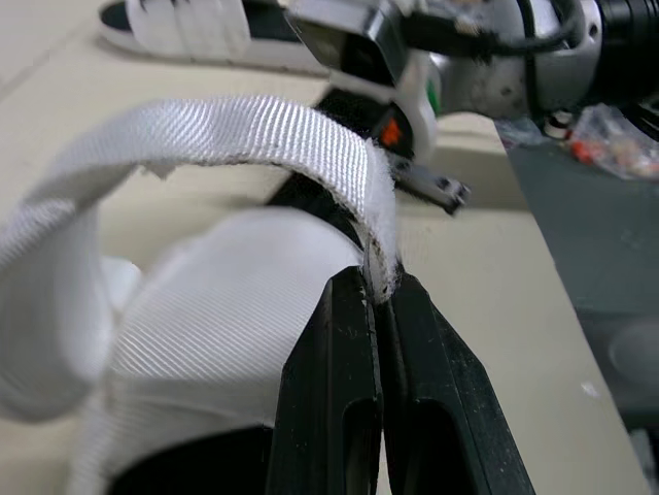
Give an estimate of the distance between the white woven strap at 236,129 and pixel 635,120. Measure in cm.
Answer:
About 29.9 centimetres.
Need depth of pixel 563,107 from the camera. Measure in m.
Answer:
About 0.231 metres.
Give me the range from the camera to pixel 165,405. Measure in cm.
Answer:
About 9.1 centimetres.
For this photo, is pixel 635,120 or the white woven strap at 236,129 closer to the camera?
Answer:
The white woven strap at 236,129.
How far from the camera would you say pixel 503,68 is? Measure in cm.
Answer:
About 21.8 centimetres.
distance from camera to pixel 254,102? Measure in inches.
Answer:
About 2.8 inches.
